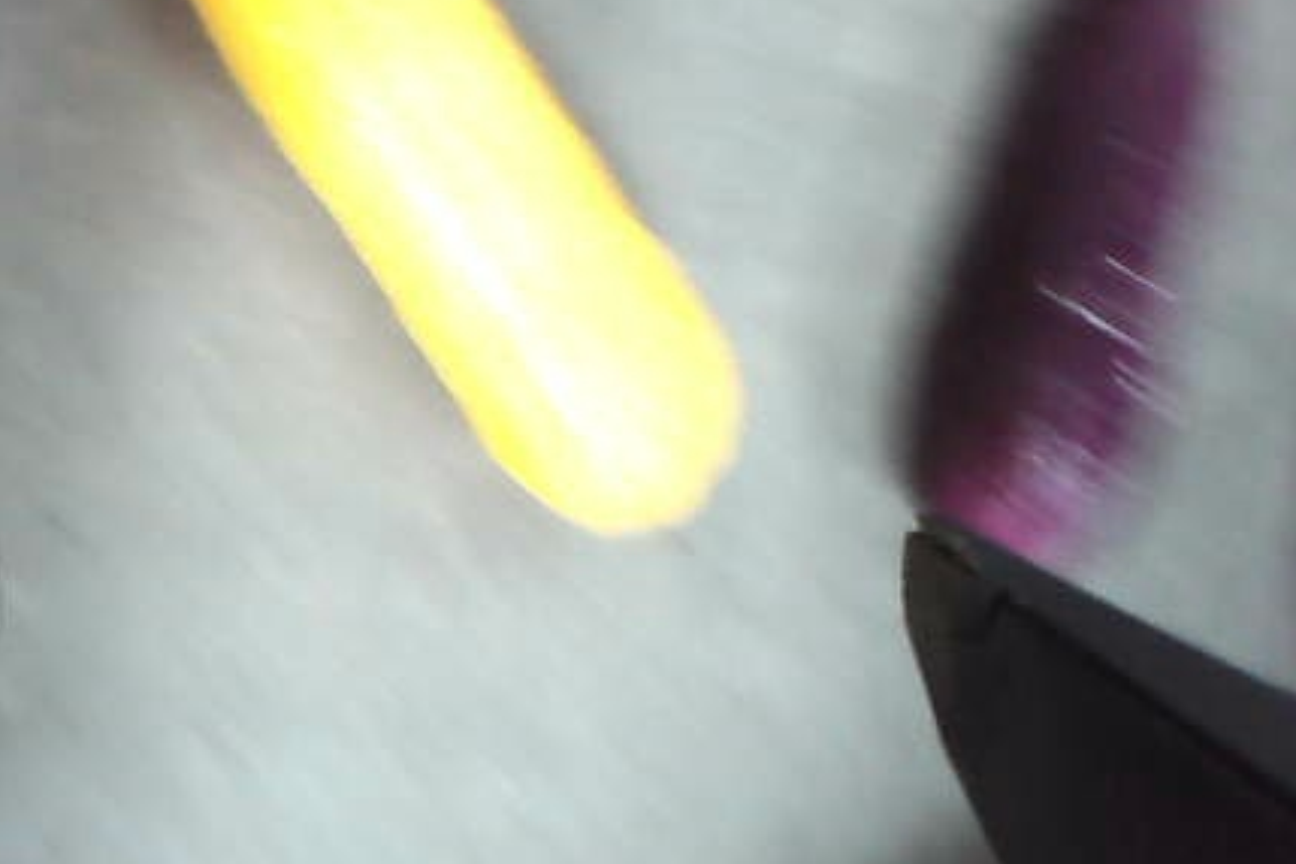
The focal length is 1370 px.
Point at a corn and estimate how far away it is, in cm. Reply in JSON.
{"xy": [436, 161], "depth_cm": 21.0}
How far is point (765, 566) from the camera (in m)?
0.28
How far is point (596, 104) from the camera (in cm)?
25.9
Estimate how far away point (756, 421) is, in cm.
27.9
